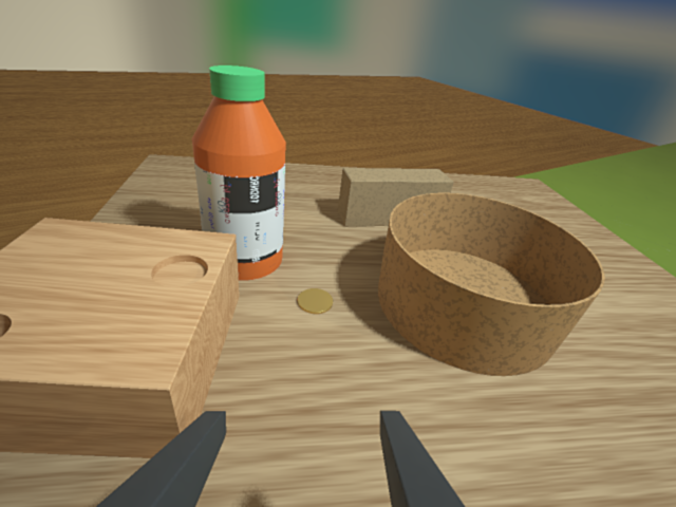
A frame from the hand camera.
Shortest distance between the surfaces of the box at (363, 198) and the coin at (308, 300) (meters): 0.094 m
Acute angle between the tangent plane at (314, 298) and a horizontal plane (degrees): 0 degrees
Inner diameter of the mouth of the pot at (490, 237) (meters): 0.126 m
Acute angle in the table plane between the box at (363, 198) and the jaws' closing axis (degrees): 14 degrees
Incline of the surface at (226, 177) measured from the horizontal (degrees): 89 degrees
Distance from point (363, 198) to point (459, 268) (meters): 0.101 m
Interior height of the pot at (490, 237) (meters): 0.051 m
